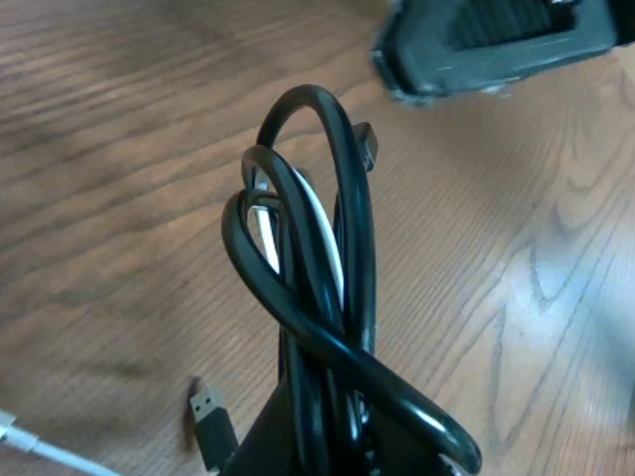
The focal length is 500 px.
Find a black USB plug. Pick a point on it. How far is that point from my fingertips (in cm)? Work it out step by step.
Where the fingertips would meet: pixel (332, 392), depth ≈ 9.5 cm
Black USB plug: pixel (214, 424), depth ≈ 21.7 cm
Forward = object depth - fingertip depth = 21.7 - 9.5 = 12.2 cm
Right of the fingertips ≈ -5.3 cm
Down from the fingertips ≈ 5.8 cm
Distance = sqrt(forward^2 + right^2 + down^2) = sqrt(12.2^2 + (-5.3)^2 + 5.8^2) = 14.5 cm
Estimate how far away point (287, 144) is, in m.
0.315
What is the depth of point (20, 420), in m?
0.184
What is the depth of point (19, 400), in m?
0.186
